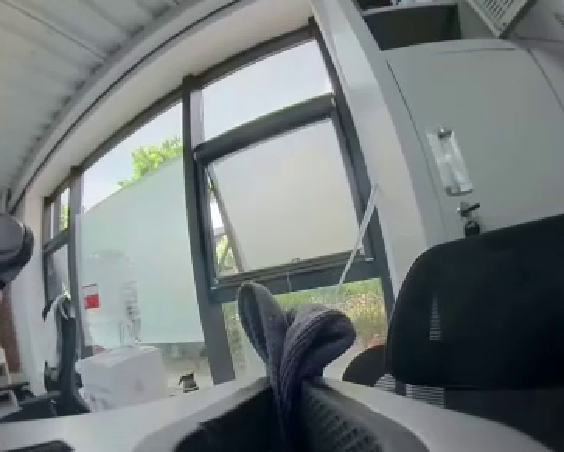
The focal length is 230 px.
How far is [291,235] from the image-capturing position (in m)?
1.295

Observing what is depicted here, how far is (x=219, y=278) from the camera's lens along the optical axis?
124.6cm

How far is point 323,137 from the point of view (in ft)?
4.219

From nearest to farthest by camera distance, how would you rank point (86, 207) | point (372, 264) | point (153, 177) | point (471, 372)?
point (471, 372), point (372, 264), point (153, 177), point (86, 207)

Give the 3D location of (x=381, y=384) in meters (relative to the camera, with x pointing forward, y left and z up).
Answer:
(0.258, -0.135, -0.209)

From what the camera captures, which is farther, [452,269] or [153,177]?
[153,177]

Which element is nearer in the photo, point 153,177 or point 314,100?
point 314,100

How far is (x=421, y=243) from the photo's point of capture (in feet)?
1.017

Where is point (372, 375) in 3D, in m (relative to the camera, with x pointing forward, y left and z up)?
(0.272, -0.125, -0.202)

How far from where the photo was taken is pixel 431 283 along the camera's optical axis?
0.737 ft

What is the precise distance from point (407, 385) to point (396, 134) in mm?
352

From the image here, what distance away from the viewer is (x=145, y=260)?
1564 millimetres

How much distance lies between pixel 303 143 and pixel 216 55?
0.962m

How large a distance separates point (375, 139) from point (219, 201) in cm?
110.8

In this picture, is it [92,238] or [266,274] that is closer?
[266,274]

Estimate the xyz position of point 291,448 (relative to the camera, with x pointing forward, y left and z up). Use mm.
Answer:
(82, -4, -104)

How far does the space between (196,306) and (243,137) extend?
1.056m

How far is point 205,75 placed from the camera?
162.2 centimetres

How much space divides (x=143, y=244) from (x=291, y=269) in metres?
1.165

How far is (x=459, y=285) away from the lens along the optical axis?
20.9 centimetres

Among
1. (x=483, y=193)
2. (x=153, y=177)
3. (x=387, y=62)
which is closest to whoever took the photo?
(x=483, y=193)

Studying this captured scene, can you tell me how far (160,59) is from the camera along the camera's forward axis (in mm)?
1408

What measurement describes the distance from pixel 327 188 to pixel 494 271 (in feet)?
3.576
